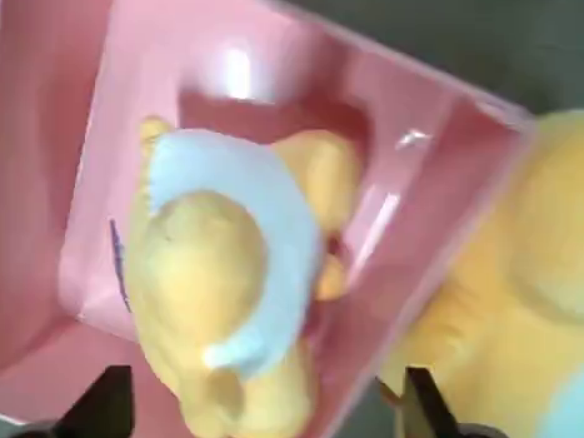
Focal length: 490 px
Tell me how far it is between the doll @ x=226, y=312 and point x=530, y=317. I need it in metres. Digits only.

0.153

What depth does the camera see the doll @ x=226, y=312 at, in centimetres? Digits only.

23.2

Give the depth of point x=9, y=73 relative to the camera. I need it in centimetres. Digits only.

23.5

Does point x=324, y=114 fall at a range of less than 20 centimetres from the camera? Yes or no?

No

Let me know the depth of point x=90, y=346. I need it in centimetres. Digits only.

40.8

